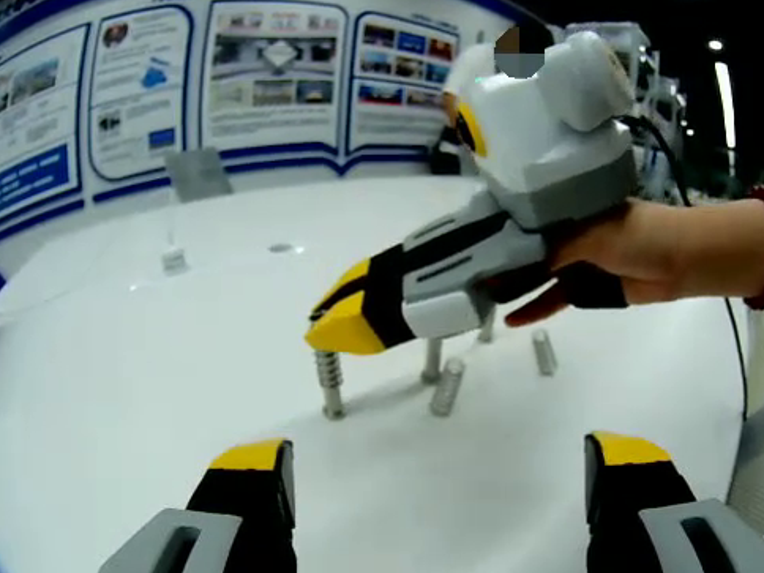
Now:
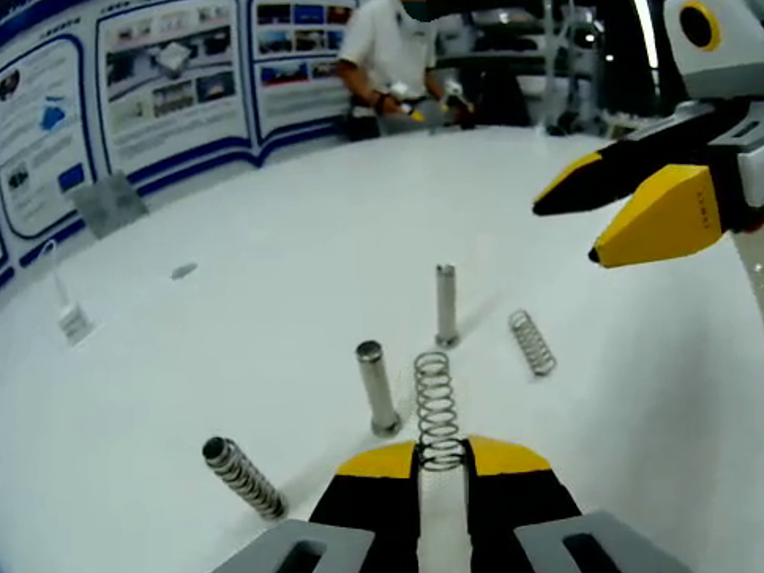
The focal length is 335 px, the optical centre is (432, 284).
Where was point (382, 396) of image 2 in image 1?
[437, 351]
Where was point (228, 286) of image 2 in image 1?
[321, 268]
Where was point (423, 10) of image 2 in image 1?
[516, 63]
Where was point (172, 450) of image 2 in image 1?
[263, 364]
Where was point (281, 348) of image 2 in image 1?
hidden
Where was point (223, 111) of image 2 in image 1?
[317, 116]
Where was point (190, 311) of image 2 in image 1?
[287, 279]
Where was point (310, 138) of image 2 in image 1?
[394, 160]
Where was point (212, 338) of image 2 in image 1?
[306, 301]
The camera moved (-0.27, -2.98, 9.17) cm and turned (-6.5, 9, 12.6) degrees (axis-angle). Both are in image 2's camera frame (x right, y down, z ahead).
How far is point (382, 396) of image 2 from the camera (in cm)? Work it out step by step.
In image 1: (437, 351)
Lens distortion: small
Without the rotation = (437, 351) rotated by (6.5, -9, -12.6) degrees = (395, 316)
Shift in y = 316 - 396 = -80 px
Pixels from centre = 316 - 284 = 32 px
Depth = (focal length × move down - pixels from centre × move ahead) / shift = (335 × (-2.98) - 32 × 9.17) / (-80) = (-998.3 - 293.44) / (-80) = -1291.74 / (-80) = 16.1 cm
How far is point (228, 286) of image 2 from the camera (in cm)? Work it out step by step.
In image 1: (321, 268)
Lens distortion: too large to triangulate
Depth by eye ≈ 30.9 cm
